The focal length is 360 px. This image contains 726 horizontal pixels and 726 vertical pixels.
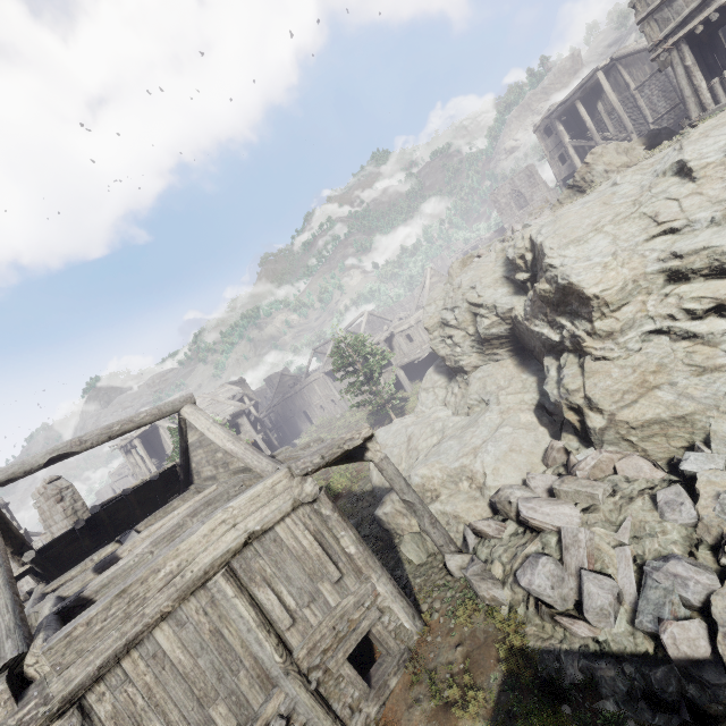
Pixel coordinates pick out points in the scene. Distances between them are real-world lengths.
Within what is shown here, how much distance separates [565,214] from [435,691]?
38.0 ft

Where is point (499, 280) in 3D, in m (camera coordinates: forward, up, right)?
(13.19, 2.99, 4.97)

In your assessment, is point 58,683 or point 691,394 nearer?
point 58,683

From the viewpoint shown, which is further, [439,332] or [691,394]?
[439,332]

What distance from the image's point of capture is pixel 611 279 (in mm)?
8156

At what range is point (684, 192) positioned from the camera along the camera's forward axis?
7.89 meters

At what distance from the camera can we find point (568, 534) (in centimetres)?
684

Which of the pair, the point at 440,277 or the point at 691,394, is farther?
the point at 440,277

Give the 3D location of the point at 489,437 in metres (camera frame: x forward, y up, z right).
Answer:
(11.70, -2.40, 4.08)

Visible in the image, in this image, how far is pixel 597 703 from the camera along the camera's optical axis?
5.31 metres

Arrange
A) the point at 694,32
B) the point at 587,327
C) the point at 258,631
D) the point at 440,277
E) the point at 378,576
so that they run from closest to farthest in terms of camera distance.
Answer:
the point at 258,631
the point at 378,576
the point at 587,327
the point at 694,32
the point at 440,277

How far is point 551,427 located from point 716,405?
4.28m

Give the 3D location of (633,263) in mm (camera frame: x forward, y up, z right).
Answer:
(8219, 2247, 6126)

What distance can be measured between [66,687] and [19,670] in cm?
89

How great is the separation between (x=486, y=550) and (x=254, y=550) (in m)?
5.38

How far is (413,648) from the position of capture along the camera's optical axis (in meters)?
7.98

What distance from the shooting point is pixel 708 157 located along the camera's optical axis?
7672 millimetres

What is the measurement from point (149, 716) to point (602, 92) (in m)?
43.5

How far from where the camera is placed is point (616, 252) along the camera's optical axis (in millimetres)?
8344

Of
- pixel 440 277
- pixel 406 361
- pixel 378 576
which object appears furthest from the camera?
pixel 440 277

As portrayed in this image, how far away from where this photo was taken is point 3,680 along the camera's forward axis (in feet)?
15.4

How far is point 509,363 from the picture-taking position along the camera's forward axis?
45.3ft

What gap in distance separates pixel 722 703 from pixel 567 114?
41039 millimetres
